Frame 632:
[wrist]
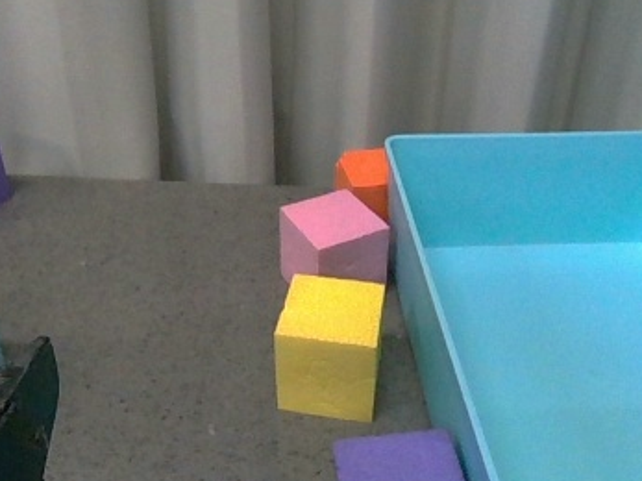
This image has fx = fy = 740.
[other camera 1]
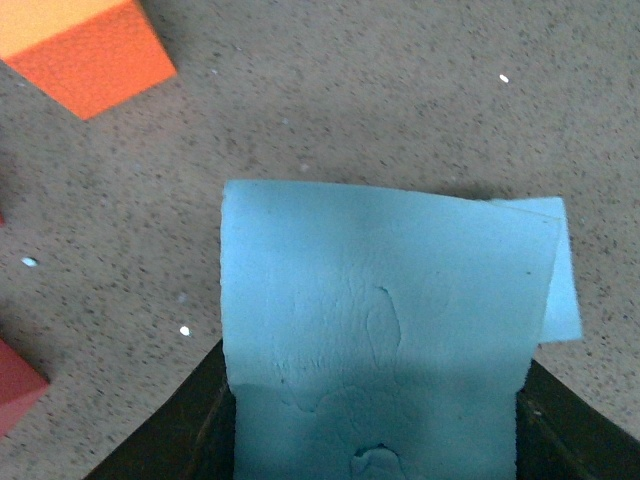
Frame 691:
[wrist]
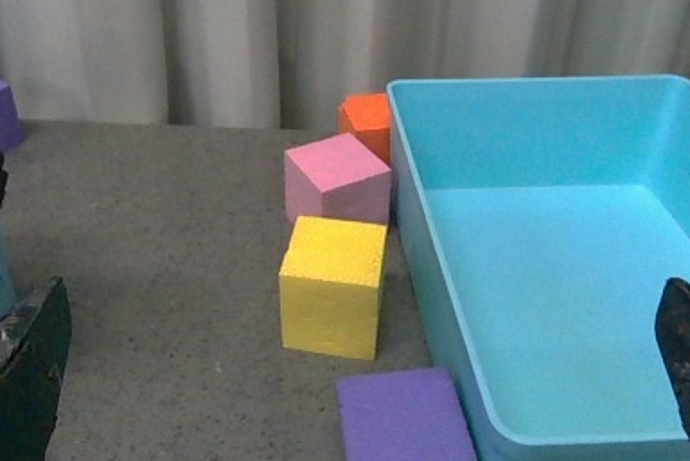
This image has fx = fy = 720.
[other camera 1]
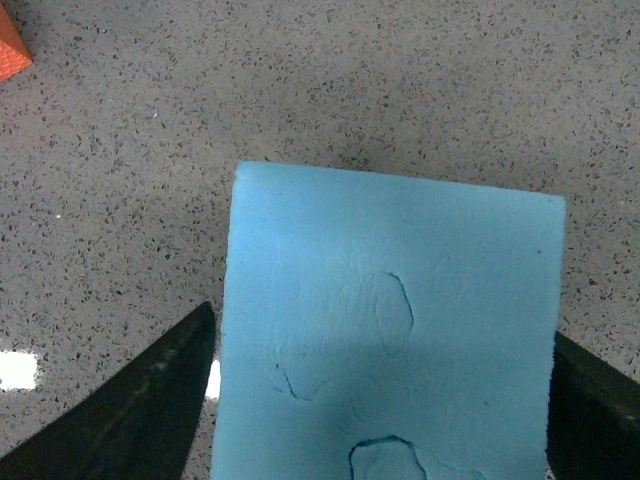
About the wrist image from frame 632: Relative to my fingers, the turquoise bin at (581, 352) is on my right.
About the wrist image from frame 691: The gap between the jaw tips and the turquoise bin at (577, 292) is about 447 mm.
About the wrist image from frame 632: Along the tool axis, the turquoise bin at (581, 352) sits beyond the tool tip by 300 mm.
